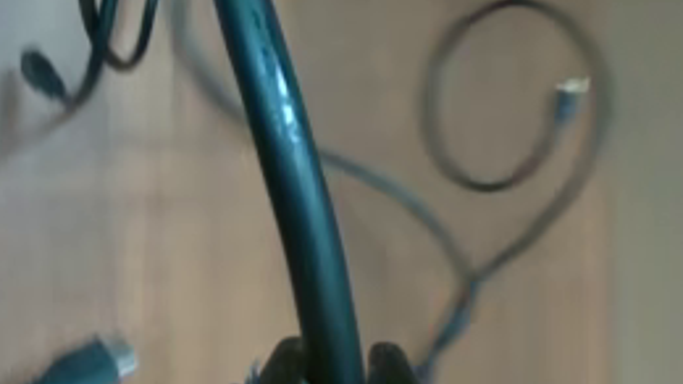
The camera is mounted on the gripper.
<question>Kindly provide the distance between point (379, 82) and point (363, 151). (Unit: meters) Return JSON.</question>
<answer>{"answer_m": 0.045}</answer>
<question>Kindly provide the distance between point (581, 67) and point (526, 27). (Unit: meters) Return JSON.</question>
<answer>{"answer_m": 0.064}</answer>
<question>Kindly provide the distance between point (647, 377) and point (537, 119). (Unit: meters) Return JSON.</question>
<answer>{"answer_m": 0.204}</answer>
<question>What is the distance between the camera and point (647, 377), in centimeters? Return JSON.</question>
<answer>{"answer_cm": 63.8}</answer>
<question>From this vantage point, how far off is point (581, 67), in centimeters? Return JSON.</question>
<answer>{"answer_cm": 64.2}</answer>
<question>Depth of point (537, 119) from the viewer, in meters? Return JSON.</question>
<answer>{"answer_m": 0.616}</answer>
